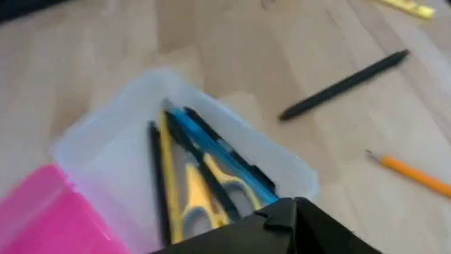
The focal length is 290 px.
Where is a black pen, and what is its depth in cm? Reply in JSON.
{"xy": [363, 75], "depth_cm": 27.5}
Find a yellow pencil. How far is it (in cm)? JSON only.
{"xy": [441, 188], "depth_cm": 21.4}
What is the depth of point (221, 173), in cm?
24.2
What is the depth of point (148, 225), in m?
0.24
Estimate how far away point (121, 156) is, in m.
0.28
